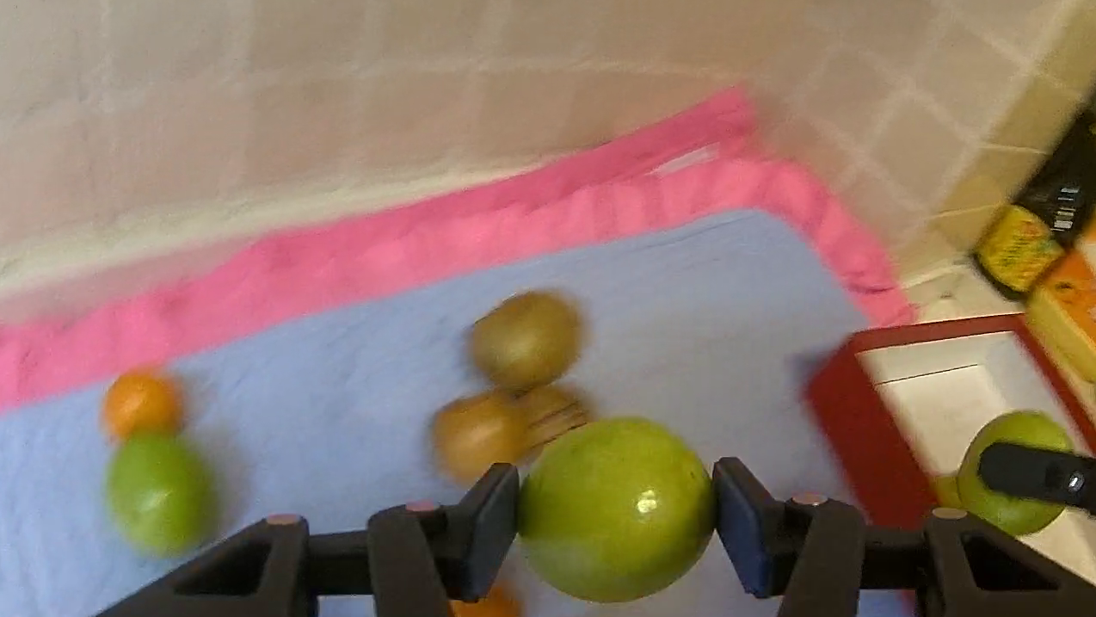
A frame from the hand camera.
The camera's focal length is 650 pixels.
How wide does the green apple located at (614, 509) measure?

approx. 4.3 cm

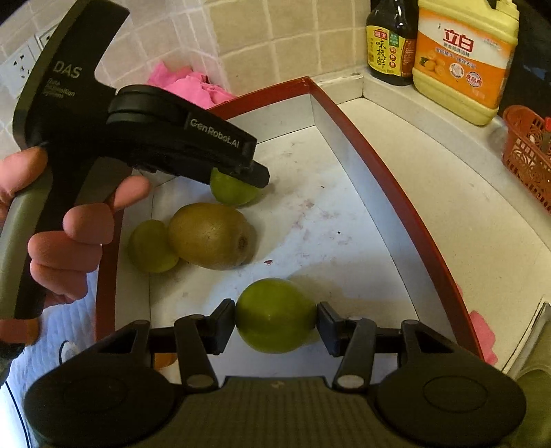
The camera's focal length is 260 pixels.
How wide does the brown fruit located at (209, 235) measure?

approx. 4.8 cm

